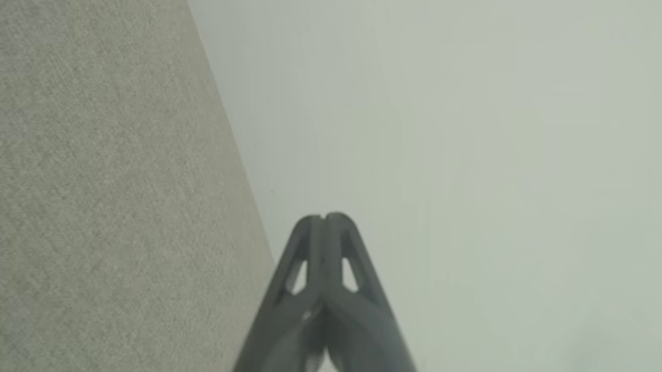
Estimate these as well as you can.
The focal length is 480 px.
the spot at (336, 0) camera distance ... 0.566 meters
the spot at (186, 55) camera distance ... 0.369 meters
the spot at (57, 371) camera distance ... 0.194 meters
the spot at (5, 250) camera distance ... 0.176 meters
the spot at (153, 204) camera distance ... 0.279 meters
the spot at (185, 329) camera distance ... 0.296 meters
